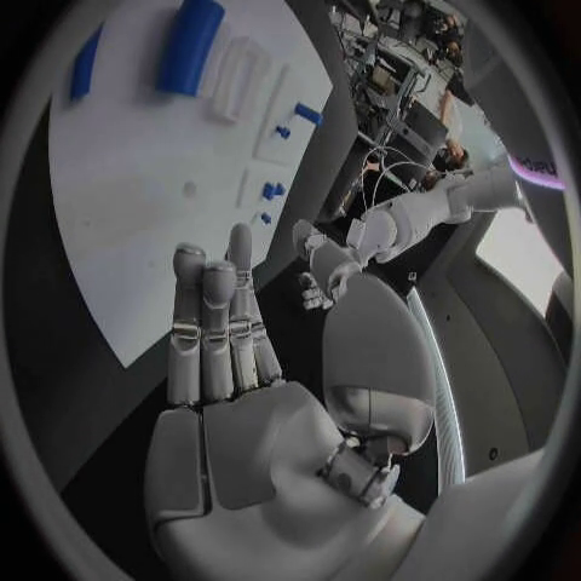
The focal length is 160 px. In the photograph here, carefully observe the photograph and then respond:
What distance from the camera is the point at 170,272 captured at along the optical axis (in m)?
0.180

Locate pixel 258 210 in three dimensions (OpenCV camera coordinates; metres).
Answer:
(-0.053, -0.122, 0.293)

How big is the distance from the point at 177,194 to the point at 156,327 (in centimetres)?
16.7

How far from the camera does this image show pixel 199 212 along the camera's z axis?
17.5 cm

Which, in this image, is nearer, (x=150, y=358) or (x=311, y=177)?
(x=150, y=358)

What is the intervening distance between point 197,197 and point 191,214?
18 mm

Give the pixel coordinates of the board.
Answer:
(133, 206)

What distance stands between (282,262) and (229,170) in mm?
512

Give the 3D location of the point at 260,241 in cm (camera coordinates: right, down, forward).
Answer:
(-6.2, -9.4, 38.6)

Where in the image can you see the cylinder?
[187,41]

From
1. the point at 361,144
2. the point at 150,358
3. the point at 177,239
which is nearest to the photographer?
the point at 177,239

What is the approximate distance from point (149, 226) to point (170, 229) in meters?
0.027

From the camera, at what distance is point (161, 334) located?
0.219 metres

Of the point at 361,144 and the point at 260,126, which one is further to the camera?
the point at 361,144

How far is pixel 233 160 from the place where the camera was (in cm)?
17.3

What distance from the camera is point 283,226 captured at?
473 millimetres

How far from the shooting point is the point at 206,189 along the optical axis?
6.51 inches

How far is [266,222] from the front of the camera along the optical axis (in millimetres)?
298

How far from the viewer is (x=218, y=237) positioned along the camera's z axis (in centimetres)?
23.6
